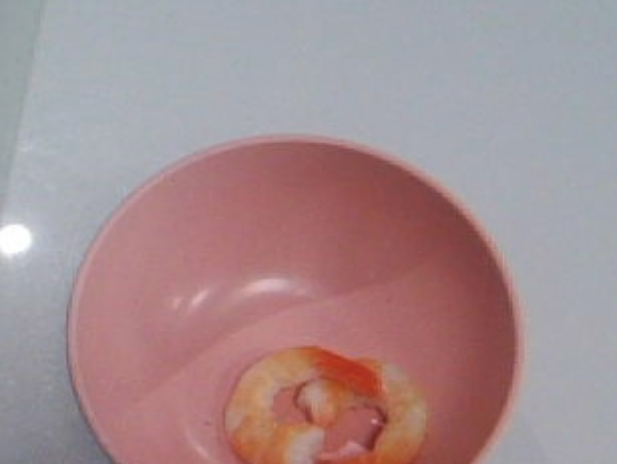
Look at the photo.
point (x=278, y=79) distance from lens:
42.0 cm
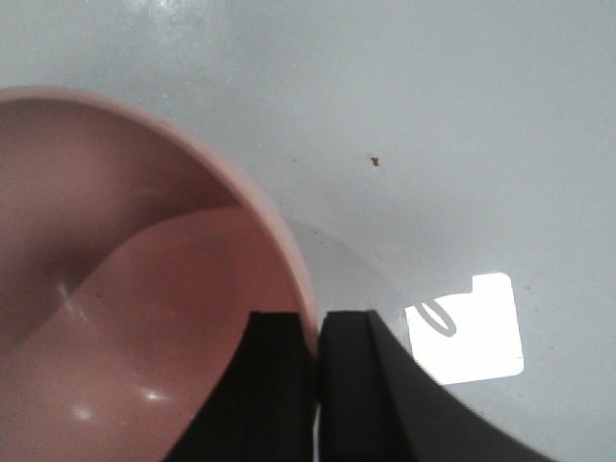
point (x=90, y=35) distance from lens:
20.3 cm
